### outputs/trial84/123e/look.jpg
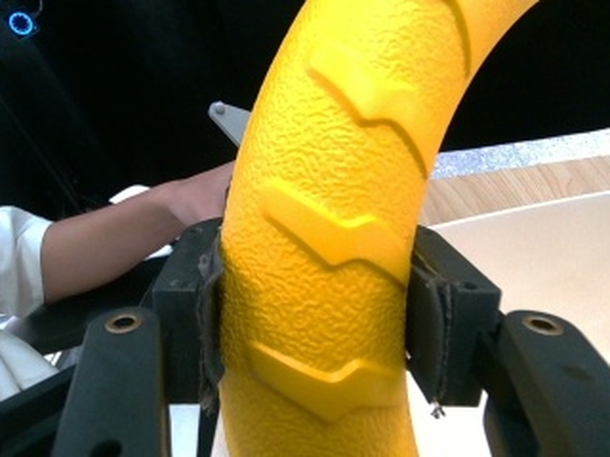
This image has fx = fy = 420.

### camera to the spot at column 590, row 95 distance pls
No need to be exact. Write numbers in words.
one hundred eleven centimetres

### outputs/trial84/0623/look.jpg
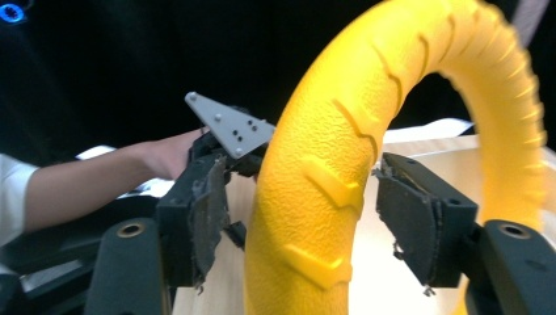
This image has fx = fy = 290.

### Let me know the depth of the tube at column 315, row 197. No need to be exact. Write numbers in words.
seven centimetres

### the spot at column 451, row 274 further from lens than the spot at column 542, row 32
no

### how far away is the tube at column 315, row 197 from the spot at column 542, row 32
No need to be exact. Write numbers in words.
one hundred forty-three centimetres

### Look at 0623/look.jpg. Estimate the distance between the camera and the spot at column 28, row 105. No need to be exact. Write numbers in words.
one hundred eleven centimetres

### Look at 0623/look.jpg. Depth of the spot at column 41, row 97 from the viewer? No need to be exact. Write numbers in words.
one hundred fifteen centimetres

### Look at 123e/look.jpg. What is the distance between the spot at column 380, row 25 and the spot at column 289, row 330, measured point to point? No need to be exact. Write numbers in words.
six centimetres

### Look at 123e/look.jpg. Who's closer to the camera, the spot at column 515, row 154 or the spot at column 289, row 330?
the spot at column 289, row 330

